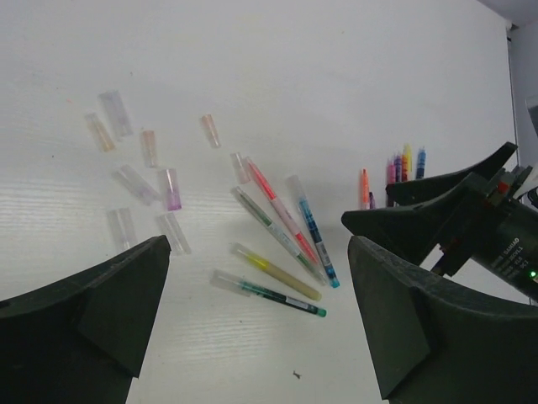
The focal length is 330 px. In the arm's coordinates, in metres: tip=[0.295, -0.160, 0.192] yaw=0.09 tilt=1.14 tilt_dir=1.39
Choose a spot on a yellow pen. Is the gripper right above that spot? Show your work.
Yellow pen: at (239, 250)
Spot straight below the gripper: (170, 254)
Offset right in the picture ≈ 0.069 m
Offset up in the picture ≈ 0.005 m
Picture right, in the arm's axes = (cos(yaw), sin(yaw)) = (cos(0.09), sin(0.09)) = (0.996, 0.090)
Picture up, in the arm's axes = (-sin(yaw), cos(yaw)) = (-0.090, 0.996)
Move = offset right · picture right + offset up · picture up = 0.069 · (0.996, 0.090) + 0.005 · (-0.090, 0.996) = (0.068, 0.011) m
New position = tip + move = (0.295, -0.160) + (0.068, 0.011) = (0.363, -0.149) m
Distance to move = √(0.068² + 0.011²) = 0.069 m
Lined up (within 0.02 m)? 0.069 ≥ 0.02, so no
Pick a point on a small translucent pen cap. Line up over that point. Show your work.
Small translucent pen cap: at (166, 176)
Spot straight below the gripper: (170, 254)
Offset right in the picture ≈ -0.007 m
Offset up in the picture ≈ 0.073 m
Picture right, in the arm's axes = (cos(yaw), sin(yaw)) = (cos(0.09), sin(0.09)) = (0.996, 0.090)
Picture up, in the arm's axes = (-sin(yaw), cos(yaw)) = (-0.090, 0.996)
Move = offset right · picture right + offset up · picture up = -0.007 · (0.996, 0.090) + 0.073 · (-0.090, 0.996) = (-0.014, 0.072) m
New position = tip + move = (0.295, -0.160) + (-0.014, 0.072) = (0.281, -0.088) m
Distance to move = √((-0.014)² + 0.072²) = 0.073 m
Already lined up (within 0.02 m)? 0.073 ≥ 0.02, so no
